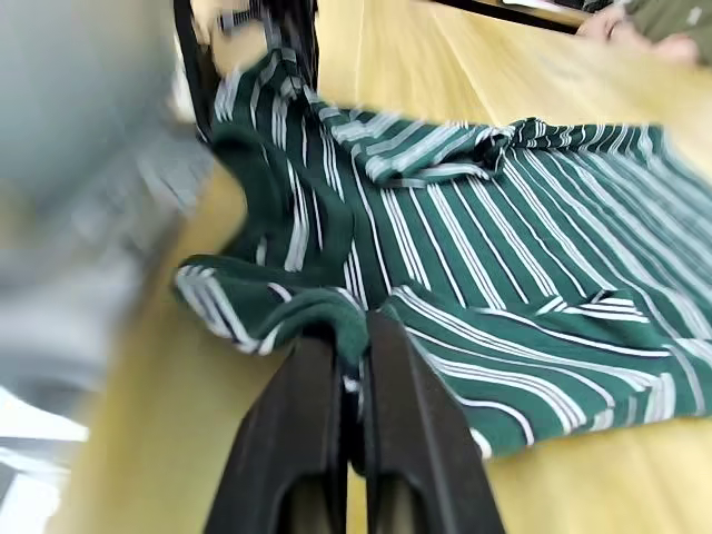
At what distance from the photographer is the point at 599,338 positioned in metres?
0.169

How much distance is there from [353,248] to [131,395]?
0.400 feet

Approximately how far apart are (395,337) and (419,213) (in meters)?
0.165

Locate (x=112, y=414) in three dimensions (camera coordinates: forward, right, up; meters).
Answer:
(0.128, -0.092, -0.047)

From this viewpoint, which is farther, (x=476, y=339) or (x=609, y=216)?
(x=609, y=216)

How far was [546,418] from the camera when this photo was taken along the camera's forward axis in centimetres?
13.7

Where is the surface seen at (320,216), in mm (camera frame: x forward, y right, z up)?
(198, -21, 43)

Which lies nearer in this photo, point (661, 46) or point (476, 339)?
point (476, 339)

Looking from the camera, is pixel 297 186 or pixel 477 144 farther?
pixel 477 144

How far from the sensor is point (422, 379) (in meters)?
0.065

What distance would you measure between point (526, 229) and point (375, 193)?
10.5 centimetres

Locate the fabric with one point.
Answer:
[324, 313]

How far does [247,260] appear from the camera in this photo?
0.168m

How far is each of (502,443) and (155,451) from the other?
0.421 feet

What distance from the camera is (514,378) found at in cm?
14.5

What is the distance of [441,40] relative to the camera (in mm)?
527

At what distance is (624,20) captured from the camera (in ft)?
3.133

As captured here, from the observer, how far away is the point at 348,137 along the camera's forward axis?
10.10 inches
